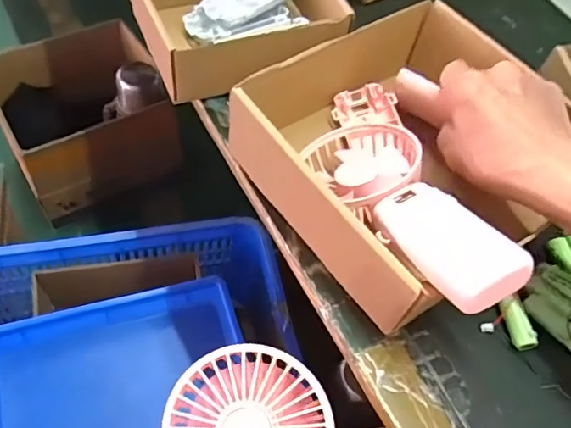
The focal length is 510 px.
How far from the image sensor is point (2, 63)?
1.05m

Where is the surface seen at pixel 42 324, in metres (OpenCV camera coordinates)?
(-0.347, 0.158, 0.692)

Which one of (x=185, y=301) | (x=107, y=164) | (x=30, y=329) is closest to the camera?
(x=30, y=329)

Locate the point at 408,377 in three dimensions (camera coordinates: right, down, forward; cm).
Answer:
(8.2, 11.1, 34.0)

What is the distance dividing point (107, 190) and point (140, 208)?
0.09 meters

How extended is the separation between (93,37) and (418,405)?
1.10 metres

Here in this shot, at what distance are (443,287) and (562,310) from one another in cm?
12.4

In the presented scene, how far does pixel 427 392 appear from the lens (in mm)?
335

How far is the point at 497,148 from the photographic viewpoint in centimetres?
34.5

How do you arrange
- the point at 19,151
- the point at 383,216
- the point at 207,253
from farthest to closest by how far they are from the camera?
1. the point at 19,151
2. the point at 207,253
3. the point at 383,216

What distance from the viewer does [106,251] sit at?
0.83 metres

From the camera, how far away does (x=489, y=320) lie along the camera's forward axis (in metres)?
0.36

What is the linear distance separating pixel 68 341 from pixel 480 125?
61.2cm

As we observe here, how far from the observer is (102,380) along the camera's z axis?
711mm

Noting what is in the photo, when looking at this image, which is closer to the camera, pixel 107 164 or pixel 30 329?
pixel 30 329

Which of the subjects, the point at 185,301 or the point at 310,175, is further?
the point at 185,301

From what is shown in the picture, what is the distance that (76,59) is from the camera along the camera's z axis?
115.3cm

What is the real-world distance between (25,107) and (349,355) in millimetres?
1058

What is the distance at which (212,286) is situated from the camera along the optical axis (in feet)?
2.51

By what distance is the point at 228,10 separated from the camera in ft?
1.61

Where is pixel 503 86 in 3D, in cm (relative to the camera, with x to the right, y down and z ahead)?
(14.1, -8.0, 36.2)

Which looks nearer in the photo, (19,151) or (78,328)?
(78,328)

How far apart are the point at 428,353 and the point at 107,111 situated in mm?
945
